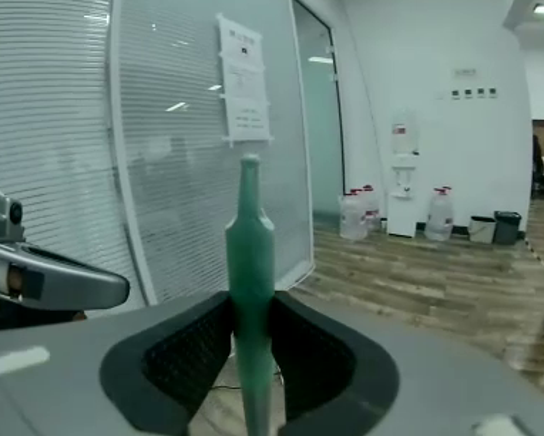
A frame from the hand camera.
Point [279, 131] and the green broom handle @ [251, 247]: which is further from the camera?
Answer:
point [279, 131]
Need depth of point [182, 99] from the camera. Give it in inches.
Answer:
30.0
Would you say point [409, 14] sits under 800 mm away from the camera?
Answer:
nope
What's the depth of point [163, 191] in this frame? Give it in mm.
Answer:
779
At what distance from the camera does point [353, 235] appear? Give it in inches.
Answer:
88.1
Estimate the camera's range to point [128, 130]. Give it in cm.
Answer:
62.7
